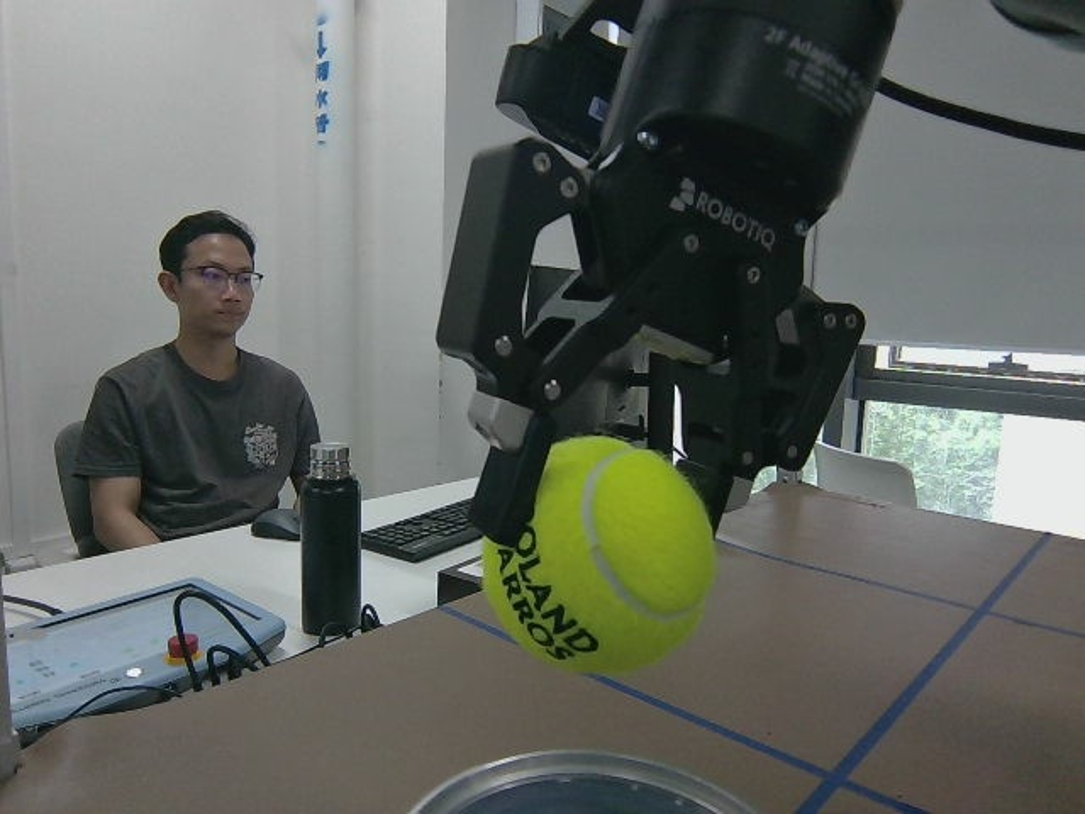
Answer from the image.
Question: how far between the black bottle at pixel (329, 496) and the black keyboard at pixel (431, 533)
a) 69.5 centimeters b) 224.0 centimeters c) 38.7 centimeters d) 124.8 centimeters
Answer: c

